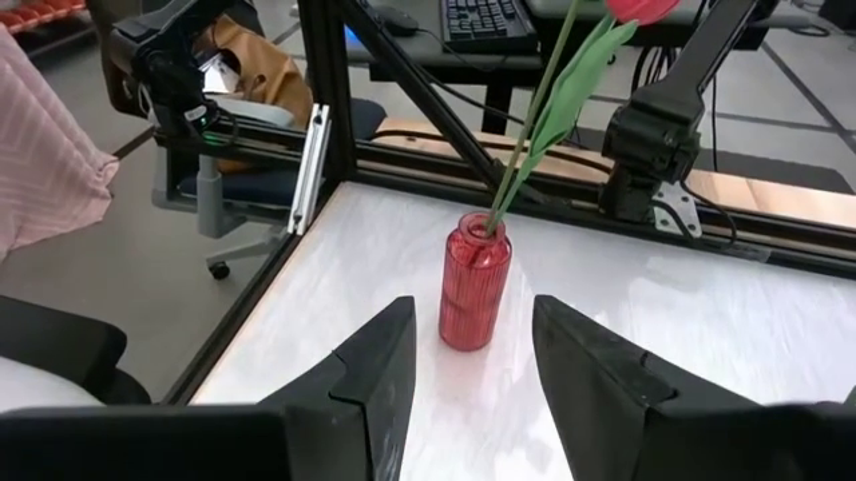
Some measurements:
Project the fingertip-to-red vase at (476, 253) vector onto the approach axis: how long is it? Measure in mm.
About 208 millimetres
